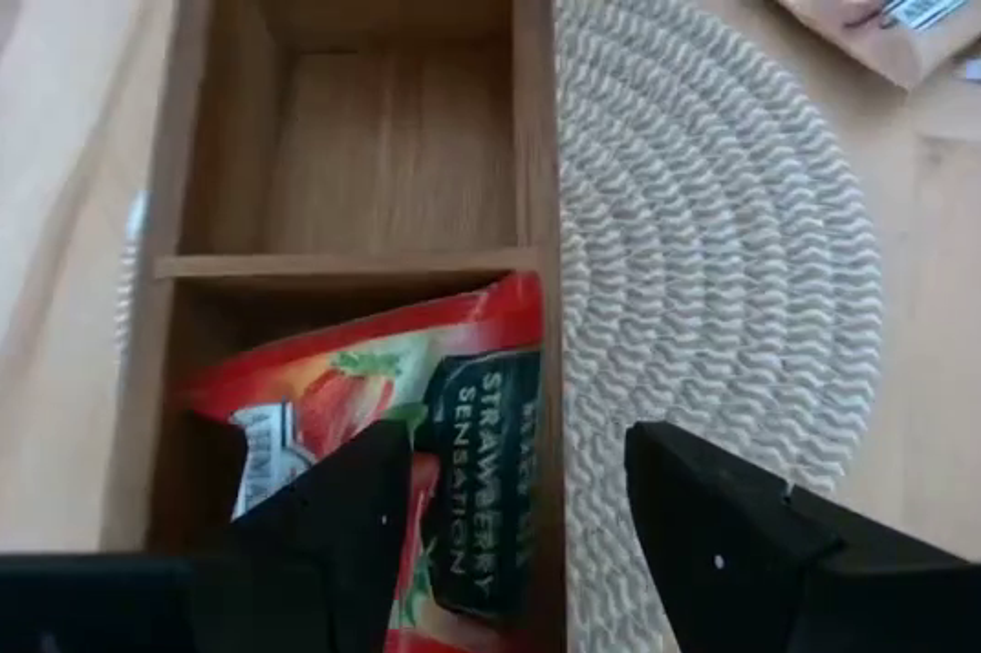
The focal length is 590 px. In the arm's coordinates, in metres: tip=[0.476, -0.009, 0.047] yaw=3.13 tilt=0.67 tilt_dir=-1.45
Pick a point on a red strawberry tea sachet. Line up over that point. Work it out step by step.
Red strawberry tea sachet: at (431, 364)
Spot straight below the gripper: (518, 432)
Error right in the image ≈ -0.014 m
Error up in the image ≈ 0.011 m
Image right, in the arm's axes = (cos(yaw), sin(yaw)) = (cos(3.13), sin(3.13)) = (-1.000, 0.012)
Image up, in the arm's axes = (-sin(yaw), cos(yaw)) = (-0.012, -1.000)
Move = error right × image right + error up × image up = -0.014 × (-1.000, 0.012) + 0.011 × (-0.012, -1.000) = (0.014, -0.011) m
Target = tip + move = (0.476, -0.009) + (0.014, -0.011) = (0.490, -0.020) m
Length of the move = √(0.014² + (-0.011)²) = 0.018 m
Already lined up (within 0.02 m)? 0.018 < 0.02, so yes
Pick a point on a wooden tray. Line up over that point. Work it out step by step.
Wooden tray: at (354, 198)
Spot straight below the gripper: (518, 432)
Error right in the image ≈ -0.041 m
Error up in the image ≈ 0.063 m
Image right, in the arm's axes = (cos(yaw), sin(yaw)) = (cos(3.13), sin(3.13)) = (-1.000, 0.012)
Image up, in the arm's axes = (-sin(yaw), cos(yaw)) = (-0.012, -1.000)
Move = error right × image right + error up × image up = -0.041 × (-1.000, 0.012) + 0.063 × (-0.012, -1.000) = (0.040, -0.063) m
Target = tip + move = (0.476, -0.009) + (0.040, -0.063) = (0.516, -0.072) m
Length of the move = √(0.040² + (-0.063)²) = 0.075 m
Already lined up (within 0.02 m)? 0.075 ≥ 0.02, so no
